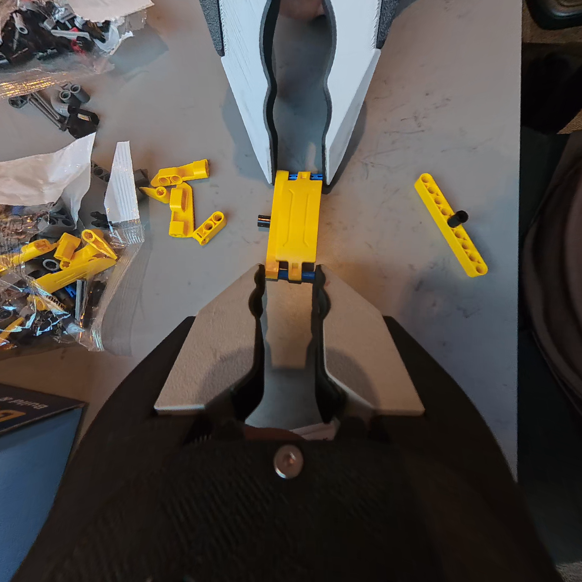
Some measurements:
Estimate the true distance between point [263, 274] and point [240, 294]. Approximately 2.3 cm.
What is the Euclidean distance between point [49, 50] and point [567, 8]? Approximately 38.5 cm.
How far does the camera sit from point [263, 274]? Approximately 12.5 cm.
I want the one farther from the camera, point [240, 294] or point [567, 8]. Point [567, 8].
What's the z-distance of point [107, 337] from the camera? Approximately 15.0 cm.
